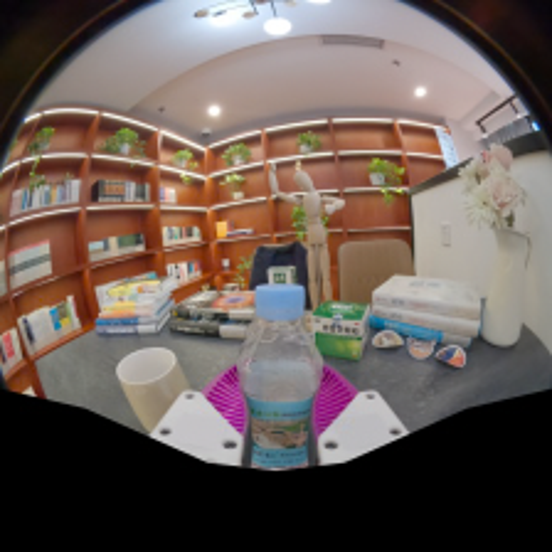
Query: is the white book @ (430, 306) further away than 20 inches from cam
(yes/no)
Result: No
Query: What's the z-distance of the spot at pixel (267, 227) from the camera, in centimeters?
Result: Roughly 248.7 centimeters
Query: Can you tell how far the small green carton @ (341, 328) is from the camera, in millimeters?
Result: Roughly 312 millimeters
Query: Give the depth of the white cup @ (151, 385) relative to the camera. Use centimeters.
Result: Roughly 16.1 centimeters
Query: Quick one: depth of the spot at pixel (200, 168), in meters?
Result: Roughly 2.437 meters
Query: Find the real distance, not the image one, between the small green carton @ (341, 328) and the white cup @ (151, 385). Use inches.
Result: Roughly 10.5 inches
